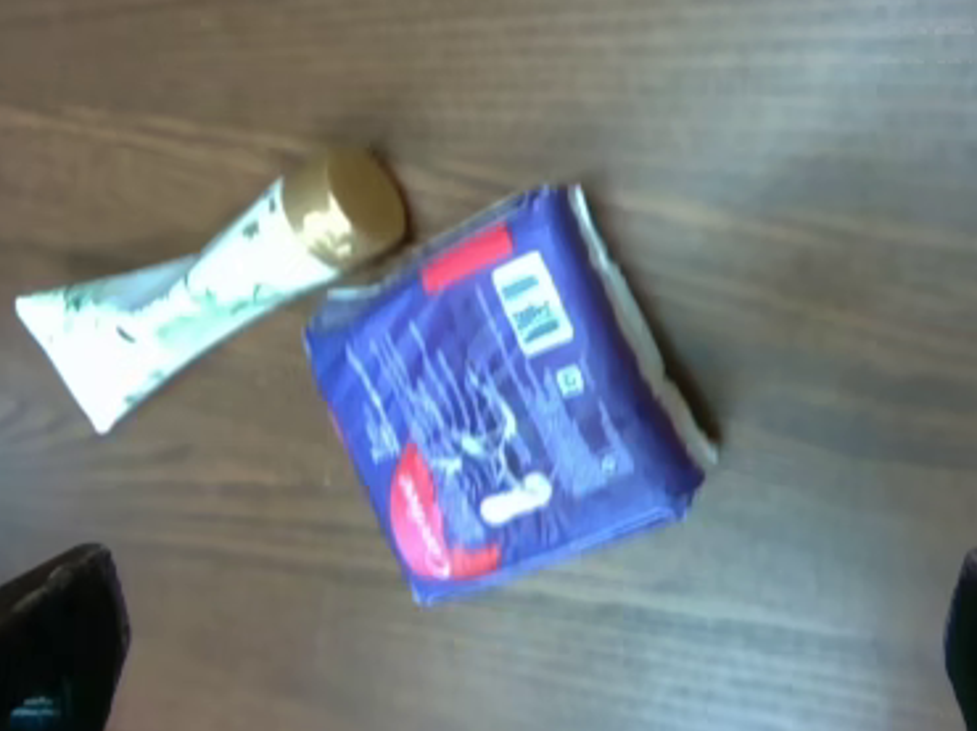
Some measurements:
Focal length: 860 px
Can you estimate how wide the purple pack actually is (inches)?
Maybe 5.0 in.
